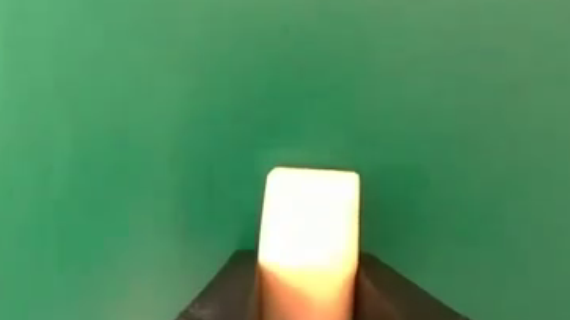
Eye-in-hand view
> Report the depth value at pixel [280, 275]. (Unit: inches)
3.7 in
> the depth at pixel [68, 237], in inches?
4.0 in
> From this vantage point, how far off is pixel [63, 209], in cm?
9.9 cm
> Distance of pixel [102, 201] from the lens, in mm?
99 mm
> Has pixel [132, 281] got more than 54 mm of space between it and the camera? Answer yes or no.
yes
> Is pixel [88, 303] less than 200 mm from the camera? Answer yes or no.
yes
